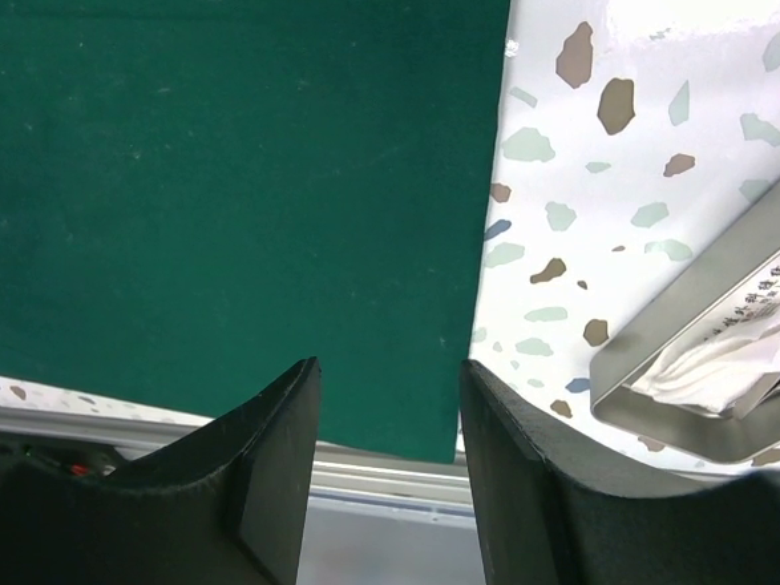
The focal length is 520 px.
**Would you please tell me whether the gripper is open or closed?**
It is open.

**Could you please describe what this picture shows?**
A robot gripper is above a dark green mat on a white speckled surface, with a grey container holding something white and crumpled to the right.

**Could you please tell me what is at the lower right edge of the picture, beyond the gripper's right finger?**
A grey open container

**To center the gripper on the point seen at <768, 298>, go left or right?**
right

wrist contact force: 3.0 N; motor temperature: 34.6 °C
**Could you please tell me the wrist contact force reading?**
3.0 N

